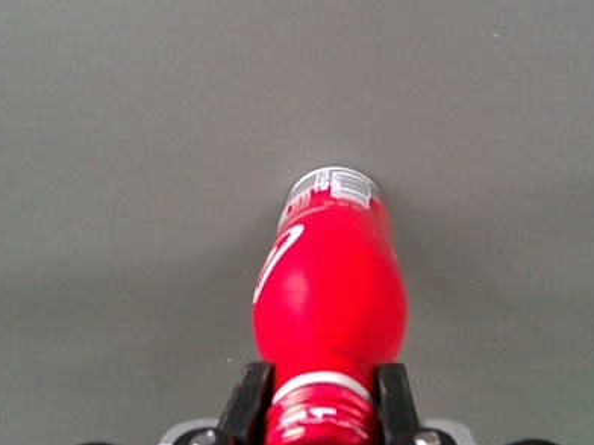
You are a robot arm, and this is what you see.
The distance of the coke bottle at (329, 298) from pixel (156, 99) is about 0.158 m.
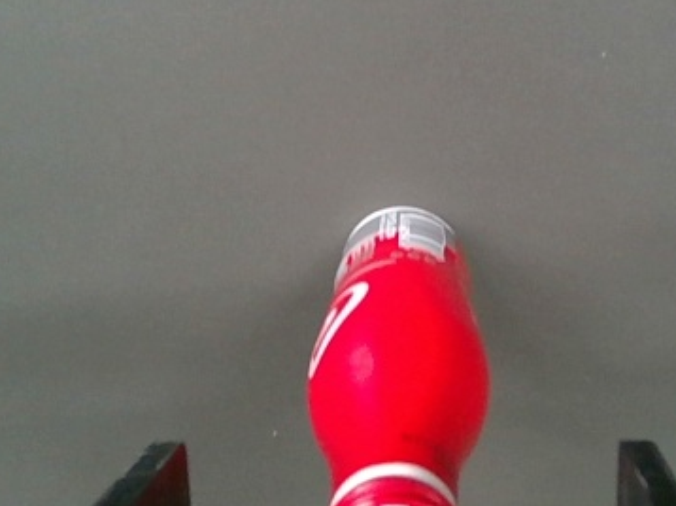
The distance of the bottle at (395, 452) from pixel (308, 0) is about 0.184 m.
